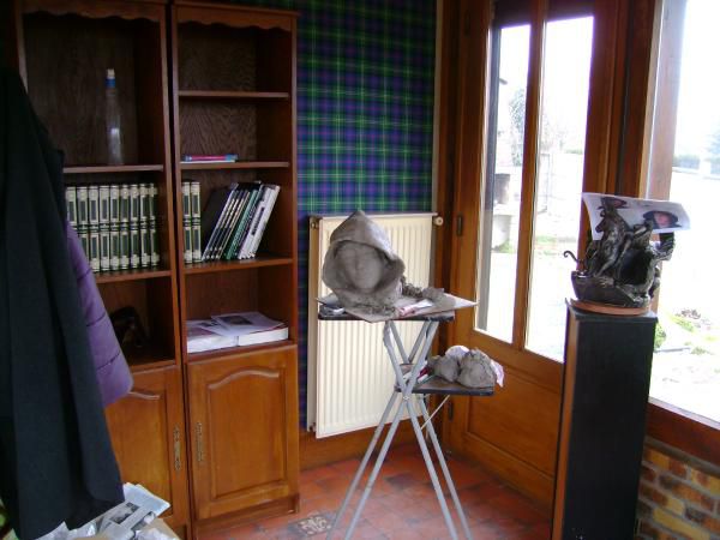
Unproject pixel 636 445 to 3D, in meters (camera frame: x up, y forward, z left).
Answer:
(-0.57, 2.21, -0.90)

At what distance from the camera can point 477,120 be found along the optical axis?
3.14m

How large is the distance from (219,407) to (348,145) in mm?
1298

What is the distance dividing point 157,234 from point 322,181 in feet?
2.74

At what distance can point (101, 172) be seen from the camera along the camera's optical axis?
2.43 metres

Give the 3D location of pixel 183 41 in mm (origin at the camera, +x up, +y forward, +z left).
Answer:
(905, 2693, 701)

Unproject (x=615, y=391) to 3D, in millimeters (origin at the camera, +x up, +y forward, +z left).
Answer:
(-388, 2164, -811)

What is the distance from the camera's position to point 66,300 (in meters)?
1.59

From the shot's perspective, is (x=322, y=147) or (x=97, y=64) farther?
(x=322, y=147)

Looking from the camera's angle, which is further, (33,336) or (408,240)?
(408,240)

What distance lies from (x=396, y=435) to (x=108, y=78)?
216 centimetres

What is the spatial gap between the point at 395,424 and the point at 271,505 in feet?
2.96

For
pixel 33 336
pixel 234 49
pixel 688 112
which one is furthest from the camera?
pixel 234 49

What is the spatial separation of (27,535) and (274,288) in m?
1.44

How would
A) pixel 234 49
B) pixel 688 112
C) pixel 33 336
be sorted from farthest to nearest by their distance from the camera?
pixel 234 49 > pixel 688 112 > pixel 33 336

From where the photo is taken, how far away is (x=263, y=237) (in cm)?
288

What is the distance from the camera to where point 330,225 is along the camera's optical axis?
296cm

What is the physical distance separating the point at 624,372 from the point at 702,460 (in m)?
0.44

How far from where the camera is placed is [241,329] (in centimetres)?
275

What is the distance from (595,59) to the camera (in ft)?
8.30

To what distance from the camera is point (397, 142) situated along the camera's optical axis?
324 cm

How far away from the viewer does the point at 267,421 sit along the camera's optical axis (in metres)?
2.76

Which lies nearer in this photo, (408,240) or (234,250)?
(234,250)
